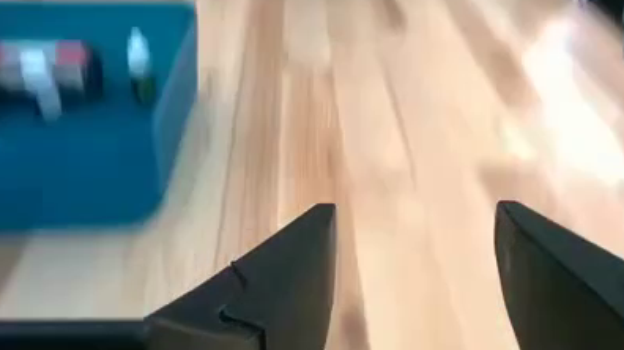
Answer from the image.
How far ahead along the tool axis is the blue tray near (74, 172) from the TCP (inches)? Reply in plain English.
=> The axial distance from the jaws to the blue tray near (74, 172) is 5.4 inches.
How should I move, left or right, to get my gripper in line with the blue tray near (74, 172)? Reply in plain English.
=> Aligning the TCP with the blue tray near (74, 172) requires a shift to the left.
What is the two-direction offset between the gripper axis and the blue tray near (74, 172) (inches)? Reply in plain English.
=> Aligning the claw with the blue tray near (74, 172) in the end effector's frame takes 6.3 inches left and 1.9 inches down.
